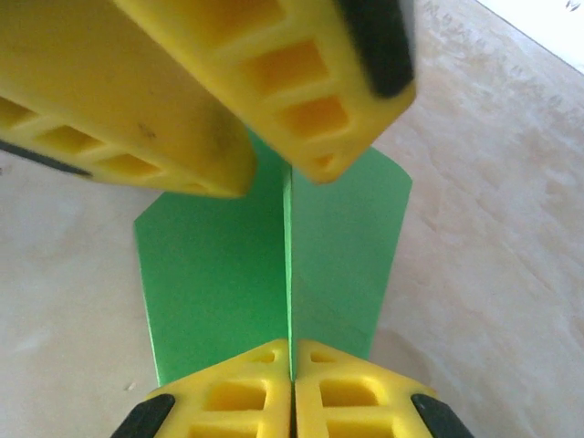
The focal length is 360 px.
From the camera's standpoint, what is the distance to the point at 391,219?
17.2 cm

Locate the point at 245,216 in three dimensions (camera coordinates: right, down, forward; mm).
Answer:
(-19, -3, 147)

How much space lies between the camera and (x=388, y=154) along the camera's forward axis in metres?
0.203

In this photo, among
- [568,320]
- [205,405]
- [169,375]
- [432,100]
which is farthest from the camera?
[432,100]

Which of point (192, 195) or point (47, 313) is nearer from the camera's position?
point (47, 313)

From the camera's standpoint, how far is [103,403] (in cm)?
9.9

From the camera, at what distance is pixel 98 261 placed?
122 millimetres

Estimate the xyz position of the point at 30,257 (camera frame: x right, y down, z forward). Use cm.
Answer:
(-8.5, 1.1, 11.6)

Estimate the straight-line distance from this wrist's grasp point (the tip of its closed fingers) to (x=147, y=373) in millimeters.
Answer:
47

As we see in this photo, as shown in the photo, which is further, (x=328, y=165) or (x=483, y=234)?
(x=483, y=234)

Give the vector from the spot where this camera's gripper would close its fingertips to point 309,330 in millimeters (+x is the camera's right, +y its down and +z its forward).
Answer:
(6, 3, 33)

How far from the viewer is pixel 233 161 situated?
0.287ft

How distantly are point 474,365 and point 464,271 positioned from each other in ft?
0.144

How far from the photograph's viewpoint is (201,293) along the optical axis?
124mm

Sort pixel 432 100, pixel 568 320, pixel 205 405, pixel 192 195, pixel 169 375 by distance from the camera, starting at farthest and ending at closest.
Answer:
pixel 432 100 > pixel 568 320 > pixel 192 195 > pixel 169 375 > pixel 205 405

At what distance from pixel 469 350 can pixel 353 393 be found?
0.306 ft

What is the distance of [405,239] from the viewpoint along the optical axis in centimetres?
16.8

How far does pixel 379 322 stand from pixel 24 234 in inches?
5.12

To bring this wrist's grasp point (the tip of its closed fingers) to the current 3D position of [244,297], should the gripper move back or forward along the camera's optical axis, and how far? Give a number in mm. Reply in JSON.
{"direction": "forward", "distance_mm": 33}

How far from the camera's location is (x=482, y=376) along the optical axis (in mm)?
137

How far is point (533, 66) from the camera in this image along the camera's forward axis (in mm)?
357

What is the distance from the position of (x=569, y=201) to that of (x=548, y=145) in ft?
0.196

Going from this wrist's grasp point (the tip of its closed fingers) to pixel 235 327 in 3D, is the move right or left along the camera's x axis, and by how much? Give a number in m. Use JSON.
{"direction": "left", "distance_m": 0.019}

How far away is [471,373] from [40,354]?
0.480 feet

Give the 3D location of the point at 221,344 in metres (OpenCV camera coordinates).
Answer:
(-0.023, 0.039, 0.115)

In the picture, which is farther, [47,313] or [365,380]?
[47,313]

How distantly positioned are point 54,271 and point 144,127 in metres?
0.078
